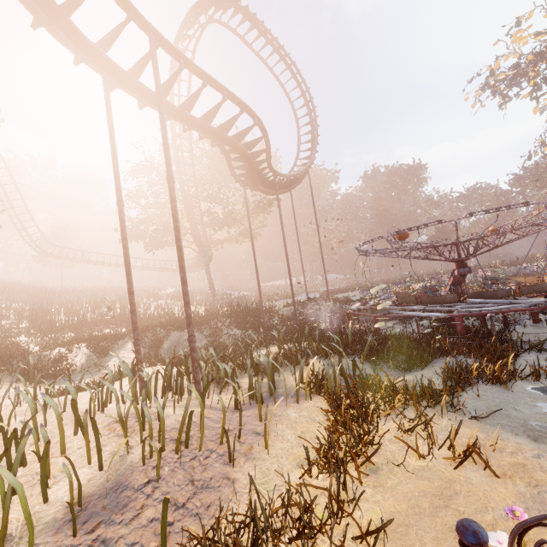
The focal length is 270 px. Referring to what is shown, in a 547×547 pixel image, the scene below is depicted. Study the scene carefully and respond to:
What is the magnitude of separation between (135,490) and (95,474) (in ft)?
2.58

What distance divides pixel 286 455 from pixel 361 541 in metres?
1.94

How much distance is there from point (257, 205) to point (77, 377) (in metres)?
22.7

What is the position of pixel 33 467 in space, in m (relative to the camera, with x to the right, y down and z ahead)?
(-3.82, 3.10, 4.36)

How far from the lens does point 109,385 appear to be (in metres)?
5.07

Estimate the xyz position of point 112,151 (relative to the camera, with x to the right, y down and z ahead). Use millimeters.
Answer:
(-4671, -3531, 7930)

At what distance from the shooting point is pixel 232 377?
616 centimetres

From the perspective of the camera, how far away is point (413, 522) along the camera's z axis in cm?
284

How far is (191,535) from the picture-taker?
10.6 feet

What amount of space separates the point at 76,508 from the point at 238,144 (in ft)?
37.4

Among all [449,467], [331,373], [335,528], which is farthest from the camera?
[331,373]

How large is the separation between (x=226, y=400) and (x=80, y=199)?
3332 inches

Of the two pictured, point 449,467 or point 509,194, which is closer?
point 449,467

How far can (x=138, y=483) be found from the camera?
3857mm

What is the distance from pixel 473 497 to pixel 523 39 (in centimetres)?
4018

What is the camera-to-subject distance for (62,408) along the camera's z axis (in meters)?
6.27

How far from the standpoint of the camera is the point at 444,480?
332 centimetres

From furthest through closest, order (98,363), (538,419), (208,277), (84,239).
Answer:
(84,239)
(208,277)
(98,363)
(538,419)

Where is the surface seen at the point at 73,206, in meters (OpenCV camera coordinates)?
(-52.26, -17.49, 71.31)

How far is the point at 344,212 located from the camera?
7800 centimetres

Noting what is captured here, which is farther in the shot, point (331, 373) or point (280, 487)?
point (331, 373)

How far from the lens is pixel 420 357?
26.4 feet

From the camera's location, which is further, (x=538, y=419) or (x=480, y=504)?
(x=538, y=419)
